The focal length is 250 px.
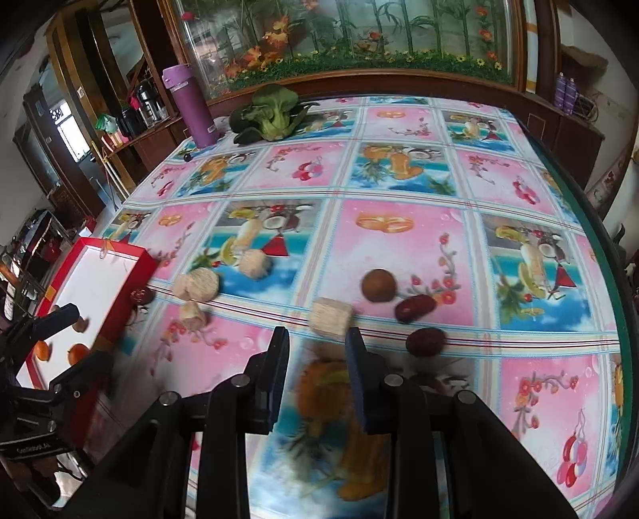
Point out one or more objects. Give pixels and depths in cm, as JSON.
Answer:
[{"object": "brown round fruit", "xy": [378, 285], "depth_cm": 16.3}, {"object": "flowery tablecloth", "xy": [399, 192], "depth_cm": 24.3}, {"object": "pale cube", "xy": [330, 318], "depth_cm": 15.0}]

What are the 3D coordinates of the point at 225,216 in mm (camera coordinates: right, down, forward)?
(-109, -63, 274)

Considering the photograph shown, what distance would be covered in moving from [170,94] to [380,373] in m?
1.768

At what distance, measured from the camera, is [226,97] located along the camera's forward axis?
1.056 m

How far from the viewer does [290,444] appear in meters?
0.125

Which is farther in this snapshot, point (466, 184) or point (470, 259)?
point (466, 184)

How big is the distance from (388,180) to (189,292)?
237 millimetres

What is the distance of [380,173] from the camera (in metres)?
0.269

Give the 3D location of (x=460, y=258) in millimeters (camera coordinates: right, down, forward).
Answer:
(121, -10, 182)

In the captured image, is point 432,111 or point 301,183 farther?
point 432,111

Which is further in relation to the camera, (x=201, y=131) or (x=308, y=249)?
(x=201, y=131)

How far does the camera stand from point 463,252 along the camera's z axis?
18.5cm

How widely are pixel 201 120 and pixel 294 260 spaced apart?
45.0cm

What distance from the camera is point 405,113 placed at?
366 millimetres

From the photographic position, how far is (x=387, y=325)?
163mm

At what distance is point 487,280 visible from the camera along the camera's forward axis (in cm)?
16.5

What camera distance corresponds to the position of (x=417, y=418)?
0.058 metres

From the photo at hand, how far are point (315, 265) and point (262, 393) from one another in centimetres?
14.2
